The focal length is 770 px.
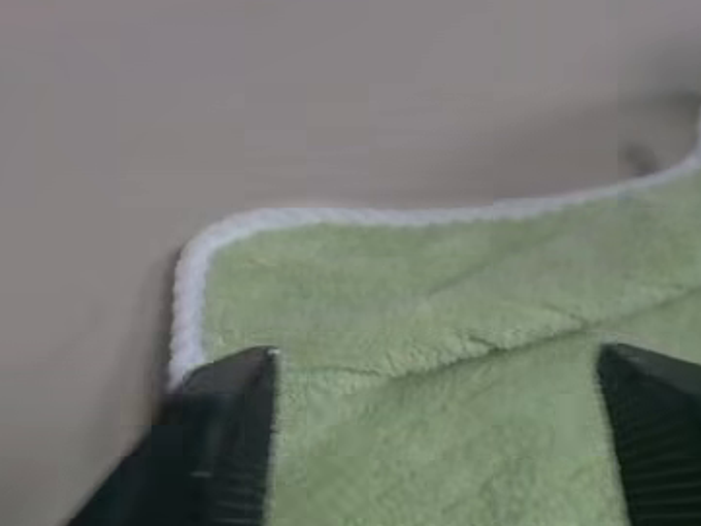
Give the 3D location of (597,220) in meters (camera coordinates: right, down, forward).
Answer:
(0.093, -0.016, 0.288)

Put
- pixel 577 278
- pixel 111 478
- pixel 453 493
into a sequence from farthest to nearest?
pixel 577 278 > pixel 453 493 > pixel 111 478

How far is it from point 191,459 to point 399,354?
15.7 cm

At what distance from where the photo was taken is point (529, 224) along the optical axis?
0.921ft

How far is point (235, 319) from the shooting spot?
0.745 ft

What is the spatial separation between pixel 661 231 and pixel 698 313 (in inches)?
1.62

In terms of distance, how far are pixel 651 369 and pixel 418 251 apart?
17.5 cm

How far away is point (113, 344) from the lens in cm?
21.6

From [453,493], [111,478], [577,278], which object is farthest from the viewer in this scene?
[577,278]

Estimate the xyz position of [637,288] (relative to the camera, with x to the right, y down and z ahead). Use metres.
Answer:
(0.098, 0.009, 0.260)

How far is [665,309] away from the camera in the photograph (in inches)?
9.97

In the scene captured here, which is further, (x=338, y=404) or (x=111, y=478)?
(x=338, y=404)

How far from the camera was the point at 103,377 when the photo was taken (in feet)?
0.678

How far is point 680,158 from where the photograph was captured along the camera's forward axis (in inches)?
13.15

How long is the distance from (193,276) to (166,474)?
0.560 ft

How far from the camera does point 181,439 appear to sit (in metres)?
0.073

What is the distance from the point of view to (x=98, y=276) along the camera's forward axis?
0.234 m

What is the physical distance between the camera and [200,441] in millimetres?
73

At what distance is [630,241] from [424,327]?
94 mm

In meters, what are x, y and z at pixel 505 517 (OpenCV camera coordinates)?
(0.039, 0.064, 0.189)

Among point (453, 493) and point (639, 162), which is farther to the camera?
point (639, 162)

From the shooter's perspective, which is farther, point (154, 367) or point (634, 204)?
point (634, 204)

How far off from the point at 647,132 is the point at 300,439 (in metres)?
0.234
